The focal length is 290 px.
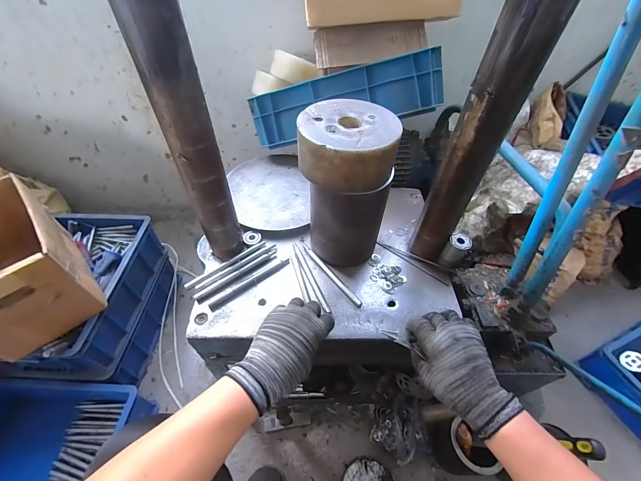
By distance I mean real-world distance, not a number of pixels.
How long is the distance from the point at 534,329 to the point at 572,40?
829 mm

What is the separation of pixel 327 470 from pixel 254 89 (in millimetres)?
1002

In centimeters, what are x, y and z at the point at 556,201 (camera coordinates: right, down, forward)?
(38.9, -6.5, 48.1)

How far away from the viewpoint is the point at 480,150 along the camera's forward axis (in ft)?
1.30

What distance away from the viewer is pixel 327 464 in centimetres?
71.5

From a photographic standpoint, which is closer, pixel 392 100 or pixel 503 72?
pixel 503 72

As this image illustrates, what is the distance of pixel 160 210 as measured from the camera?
1.26 metres

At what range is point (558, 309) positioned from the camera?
992mm

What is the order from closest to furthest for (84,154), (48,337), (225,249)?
(225,249)
(48,337)
(84,154)

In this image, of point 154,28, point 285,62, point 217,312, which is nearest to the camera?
point 154,28

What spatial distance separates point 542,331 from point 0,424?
1.23 metres

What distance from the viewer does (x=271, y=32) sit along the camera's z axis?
0.81 metres

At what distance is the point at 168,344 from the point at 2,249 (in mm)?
462

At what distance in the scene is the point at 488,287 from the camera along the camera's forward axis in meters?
0.63

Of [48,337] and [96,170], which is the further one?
[96,170]

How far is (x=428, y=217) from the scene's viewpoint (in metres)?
0.51

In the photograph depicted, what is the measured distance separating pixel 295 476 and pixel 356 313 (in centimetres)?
49.9

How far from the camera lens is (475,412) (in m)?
0.36

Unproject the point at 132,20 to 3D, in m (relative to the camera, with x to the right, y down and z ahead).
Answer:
(-0.186, -0.218, 0.289)

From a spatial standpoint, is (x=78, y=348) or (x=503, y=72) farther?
(x=78, y=348)

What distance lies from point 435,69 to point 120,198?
1.23 meters

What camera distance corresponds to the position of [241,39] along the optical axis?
81.6 cm

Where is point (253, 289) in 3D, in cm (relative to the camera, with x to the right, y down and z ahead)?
(-12.0, 8.7, 52.6)
